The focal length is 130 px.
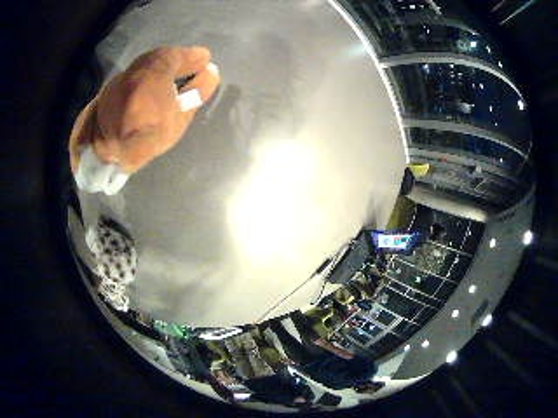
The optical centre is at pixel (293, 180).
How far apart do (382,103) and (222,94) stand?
0.508 metres

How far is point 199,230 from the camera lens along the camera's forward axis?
144mm

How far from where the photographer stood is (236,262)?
0.184 metres

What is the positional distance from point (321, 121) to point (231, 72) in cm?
17.2

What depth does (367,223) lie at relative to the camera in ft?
1.660

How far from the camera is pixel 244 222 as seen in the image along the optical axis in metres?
0.184

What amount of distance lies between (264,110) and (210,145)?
85mm

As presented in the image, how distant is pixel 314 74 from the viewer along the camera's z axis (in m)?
0.201

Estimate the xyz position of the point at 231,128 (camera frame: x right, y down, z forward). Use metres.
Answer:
(-0.081, -0.058, 0.148)

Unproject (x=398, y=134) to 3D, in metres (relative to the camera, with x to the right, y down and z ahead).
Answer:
(0.531, -0.205, 0.555)

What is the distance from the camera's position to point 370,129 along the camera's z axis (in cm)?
35.7

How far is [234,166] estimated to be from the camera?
16.1cm

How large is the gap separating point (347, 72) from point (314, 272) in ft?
1.837

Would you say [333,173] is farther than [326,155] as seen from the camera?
Yes

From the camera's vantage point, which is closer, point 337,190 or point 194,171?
point 194,171

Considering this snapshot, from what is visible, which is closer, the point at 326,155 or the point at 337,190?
the point at 326,155

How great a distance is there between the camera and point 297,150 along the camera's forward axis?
0.216 m

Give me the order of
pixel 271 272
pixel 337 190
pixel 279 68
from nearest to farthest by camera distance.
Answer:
pixel 279 68 < pixel 271 272 < pixel 337 190

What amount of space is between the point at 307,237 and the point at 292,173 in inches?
6.41

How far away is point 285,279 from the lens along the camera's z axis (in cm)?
26.7

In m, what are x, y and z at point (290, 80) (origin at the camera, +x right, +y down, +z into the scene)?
(-0.009, -0.147, 0.179)

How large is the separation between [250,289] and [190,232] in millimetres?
189

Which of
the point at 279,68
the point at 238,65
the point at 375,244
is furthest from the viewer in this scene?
the point at 375,244
